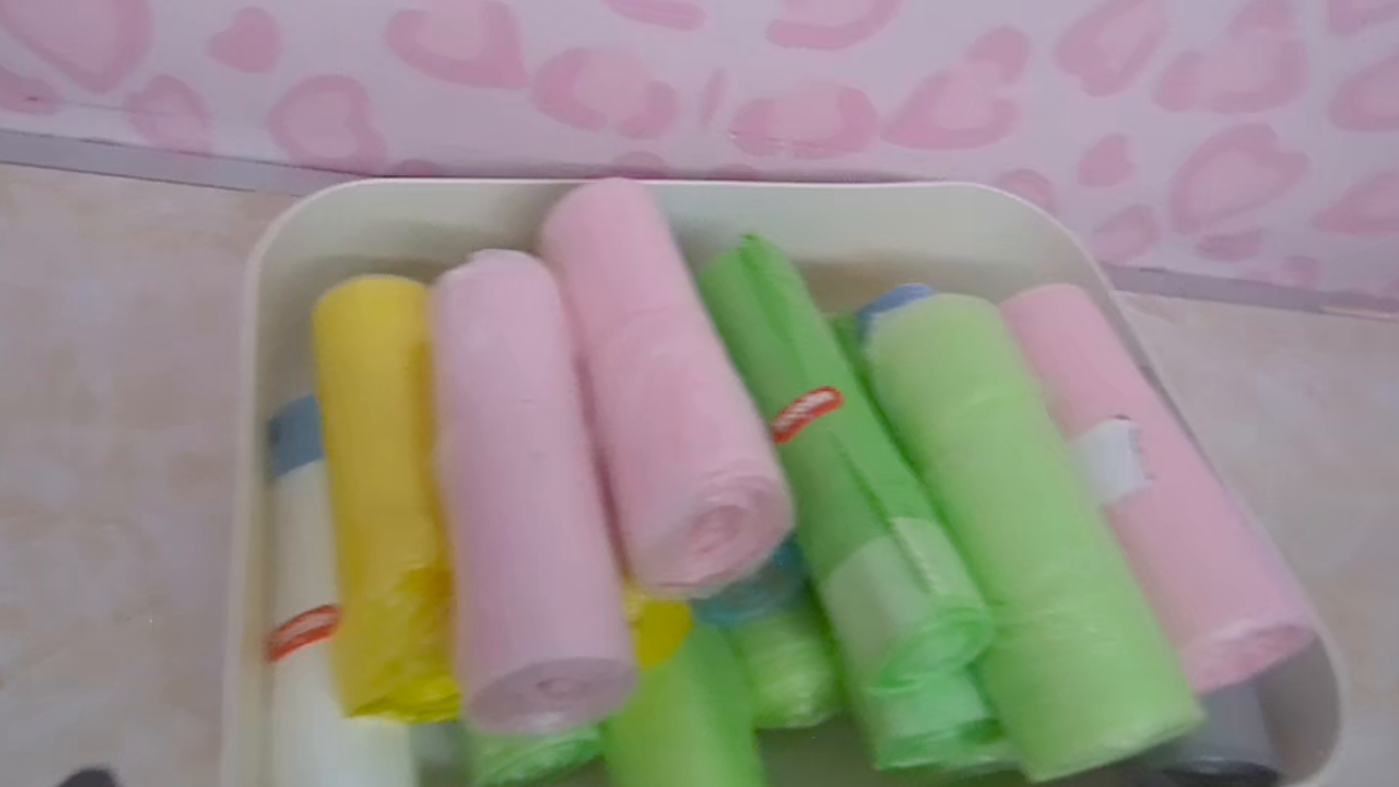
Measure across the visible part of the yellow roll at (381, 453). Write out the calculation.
Actual size ≈ 13.6 cm
Endpoints: (371, 275), (398, 718)
Apparent size = sqrt((398 - 371)^2 + (718 - 275)^2) = 444 px
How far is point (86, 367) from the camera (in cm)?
40.3
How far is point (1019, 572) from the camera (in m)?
0.290
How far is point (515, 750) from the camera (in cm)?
30.3
